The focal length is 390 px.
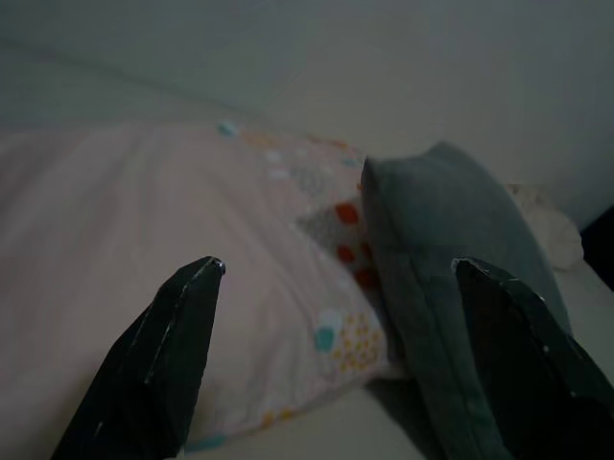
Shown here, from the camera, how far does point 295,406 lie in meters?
0.322

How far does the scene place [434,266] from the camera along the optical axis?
1.095 feet

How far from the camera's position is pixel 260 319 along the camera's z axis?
0.308m

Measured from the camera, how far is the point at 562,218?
1021 mm

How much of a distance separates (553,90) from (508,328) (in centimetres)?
104.9

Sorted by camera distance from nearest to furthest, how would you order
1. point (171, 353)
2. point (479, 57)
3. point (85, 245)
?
point (171, 353) → point (85, 245) → point (479, 57)

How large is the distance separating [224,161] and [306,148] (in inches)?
6.12

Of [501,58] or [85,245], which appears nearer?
[85,245]

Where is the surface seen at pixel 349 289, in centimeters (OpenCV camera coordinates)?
(3.8, 6.0, 38.2)

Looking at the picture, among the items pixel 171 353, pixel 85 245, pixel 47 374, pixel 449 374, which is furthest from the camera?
pixel 449 374

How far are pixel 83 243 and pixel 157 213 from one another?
0.062 metres

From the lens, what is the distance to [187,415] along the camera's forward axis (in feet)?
0.271

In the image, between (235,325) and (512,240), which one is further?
(512,240)

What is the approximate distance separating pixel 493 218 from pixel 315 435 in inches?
10.91

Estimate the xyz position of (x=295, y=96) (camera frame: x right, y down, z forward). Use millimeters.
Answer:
(-34, -299, 883)

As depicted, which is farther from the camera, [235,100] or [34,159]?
[235,100]

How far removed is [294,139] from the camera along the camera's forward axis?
1.846ft

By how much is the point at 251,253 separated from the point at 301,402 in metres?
0.132

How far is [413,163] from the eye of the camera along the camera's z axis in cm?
35.0

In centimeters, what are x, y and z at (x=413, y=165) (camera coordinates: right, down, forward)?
(9.0, -5.6, 34.5)

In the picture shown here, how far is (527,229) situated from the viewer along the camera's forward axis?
1.489 feet

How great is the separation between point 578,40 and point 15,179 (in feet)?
3.440

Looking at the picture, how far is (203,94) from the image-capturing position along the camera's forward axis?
0.878 metres
